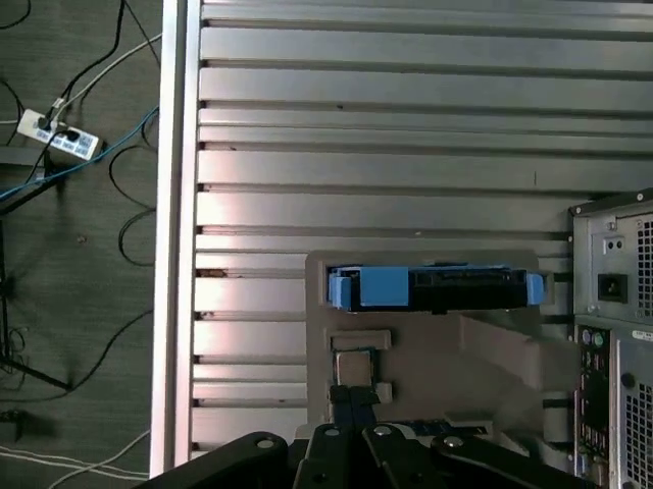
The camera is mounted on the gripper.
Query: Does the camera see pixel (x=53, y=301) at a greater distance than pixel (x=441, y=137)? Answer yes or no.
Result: Yes
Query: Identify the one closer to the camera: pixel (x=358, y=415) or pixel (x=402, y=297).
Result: Pixel (x=358, y=415)
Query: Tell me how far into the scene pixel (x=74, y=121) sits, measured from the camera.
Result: 1215 mm
